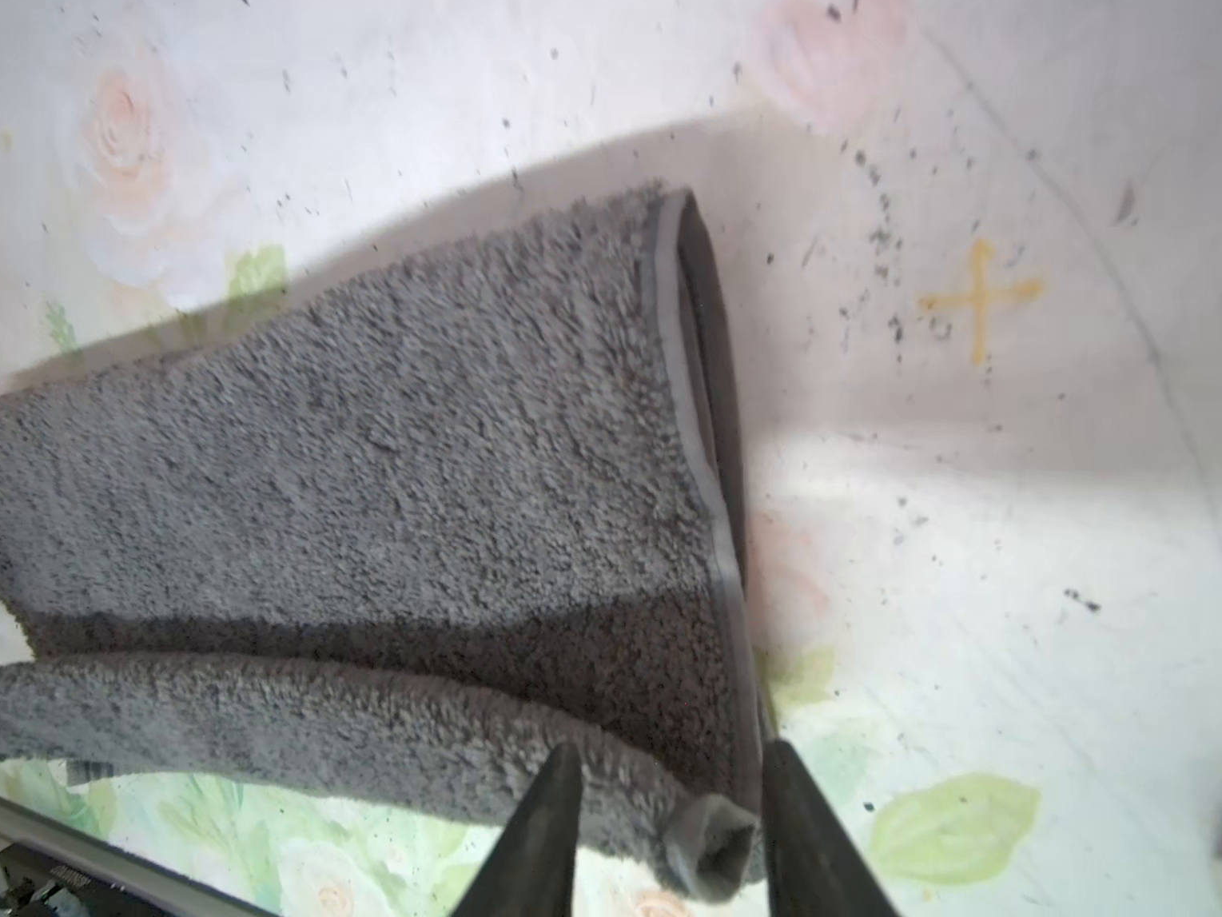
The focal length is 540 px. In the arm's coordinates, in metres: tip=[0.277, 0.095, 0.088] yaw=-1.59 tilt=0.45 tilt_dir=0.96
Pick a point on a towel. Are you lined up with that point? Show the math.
Towel: at (400, 512)
Spot straight below the gripper: (735, 634)
Gap right in the image ≈ -0.096 m
Gap up in the image ≈ 0.023 m
Image right, in the arm's axes = (cos(yaw), sin(yaw)) = (cos(-1.59), sin(-1.59)) = (-0.019, -1.000)
Image up, in the arm's axes = (-sin(yaw), cos(yaw)) = (1.000, -0.019)
Move = gap right × image right + gap up × image up = -0.096 × (-0.019, -1.000) + 0.023 × (1.000, -0.019) = (0.025, 0.096) m
New position = tip + move = (0.277, 0.095) + (0.025, 0.096) = (0.302, 0.191) m
Length of the move = √(0.025² + 0.096²) = 0.099 m
Lined up (within 0.02 m)? 0.099 ≥ 0.02, so no
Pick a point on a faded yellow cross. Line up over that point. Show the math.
Faded yellow cross: at (1023, 292)
Spot straight below the gripper: (735, 634)
Gap right in the image ≈ 0.060 m
Gap up in the image ≈ 0.078 m
Image right, in the arm's axes = (cos(yaw), sin(yaw)) = (cos(-1.59), sin(-1.59)) = (-0.019, -1.000)
Image up, in the arm's axes = (-sin(yaw), cos(yaw)) = (1.000, -0.019)
Move = gap right × image right + gap up × image up = 0.060 × (-0.019, -1.000) + 0.078 × (1.000, -0.019) = (0.077, -0.061) m
New position = tip + move = (0.277, 0.095) + (0.077, -0.061) = (0.354, 0.034) m
Length of the move = √(0.077² + (-0.061)²) = 0.098 m
Lined up already (within 0.02 m)? 0.098 ≥ 0.02, so no
